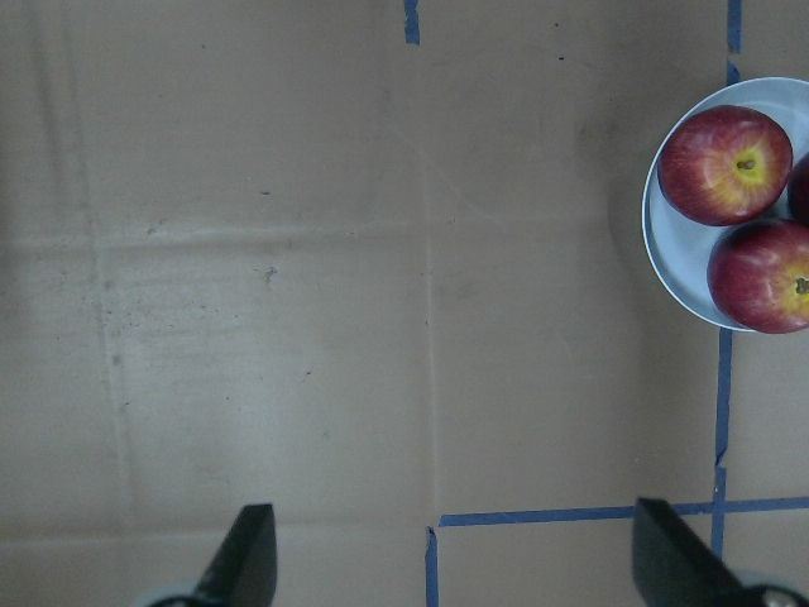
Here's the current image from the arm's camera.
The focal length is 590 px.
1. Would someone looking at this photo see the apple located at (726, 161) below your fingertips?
no
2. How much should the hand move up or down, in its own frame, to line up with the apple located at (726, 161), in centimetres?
12.6cm up
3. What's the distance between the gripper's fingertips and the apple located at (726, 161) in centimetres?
31.8cm
